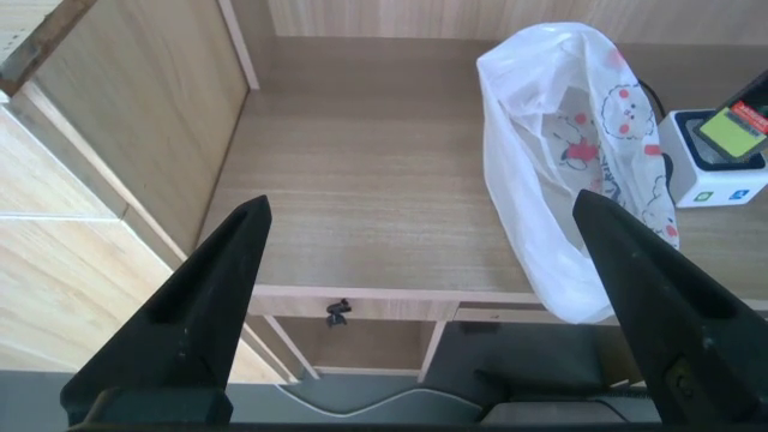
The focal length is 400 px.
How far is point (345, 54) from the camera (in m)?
0.64
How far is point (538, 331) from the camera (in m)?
1.10
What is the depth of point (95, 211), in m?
0.34
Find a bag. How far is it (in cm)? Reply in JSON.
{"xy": [571, 136], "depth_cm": 53.0}
